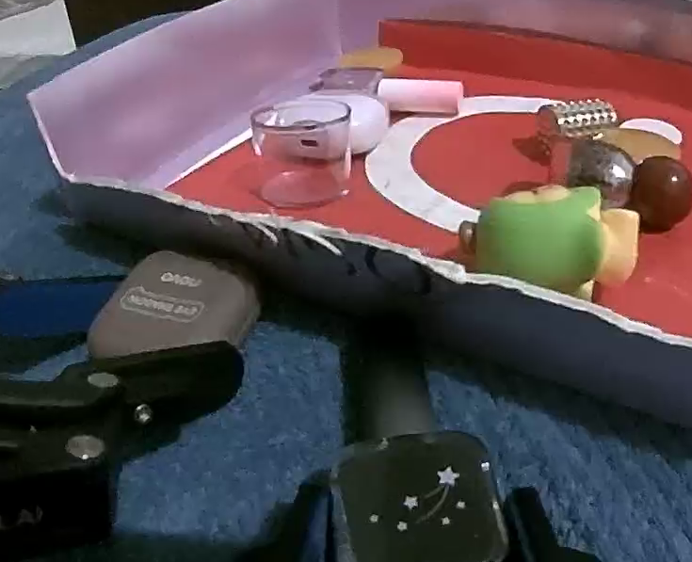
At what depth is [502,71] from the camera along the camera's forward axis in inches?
12.40

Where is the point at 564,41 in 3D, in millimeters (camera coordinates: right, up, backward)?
(116, 137, -285)

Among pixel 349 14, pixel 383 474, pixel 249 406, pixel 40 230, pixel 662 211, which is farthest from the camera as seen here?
pixel 349 14

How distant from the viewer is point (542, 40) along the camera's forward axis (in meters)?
0.291

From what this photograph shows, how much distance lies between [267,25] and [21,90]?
0.366 m

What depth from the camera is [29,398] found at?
10.4 centimetres

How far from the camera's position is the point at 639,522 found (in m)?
0.112

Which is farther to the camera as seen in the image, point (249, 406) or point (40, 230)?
point (40, 230)

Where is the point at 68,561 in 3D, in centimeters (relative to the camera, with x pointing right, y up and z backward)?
(-7.5, -6.9, -12.5)

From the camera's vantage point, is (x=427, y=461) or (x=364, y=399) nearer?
(x=427, y=461)

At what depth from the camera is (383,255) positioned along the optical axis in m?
0.138

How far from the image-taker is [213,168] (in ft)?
0.889

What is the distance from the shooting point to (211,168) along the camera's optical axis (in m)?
0.271

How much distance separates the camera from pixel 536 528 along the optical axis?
0.094m

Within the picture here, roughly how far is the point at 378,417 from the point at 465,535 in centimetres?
3.9

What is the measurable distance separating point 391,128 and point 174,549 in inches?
8.62

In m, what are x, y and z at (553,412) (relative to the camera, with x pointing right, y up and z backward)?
(0.053, -0.033, -0.139)

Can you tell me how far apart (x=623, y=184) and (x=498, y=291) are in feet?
0.319

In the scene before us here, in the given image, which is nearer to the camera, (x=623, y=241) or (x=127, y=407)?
(x=127, y=407)

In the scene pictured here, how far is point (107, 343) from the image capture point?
163 millimetres

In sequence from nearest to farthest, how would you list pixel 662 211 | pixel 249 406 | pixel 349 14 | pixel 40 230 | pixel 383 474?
pixel 383 474, pixel 249 406, pixel 662 211, pixel 40 230, pixel 349 14

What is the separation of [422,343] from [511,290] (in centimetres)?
4.3

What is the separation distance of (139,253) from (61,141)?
70mm
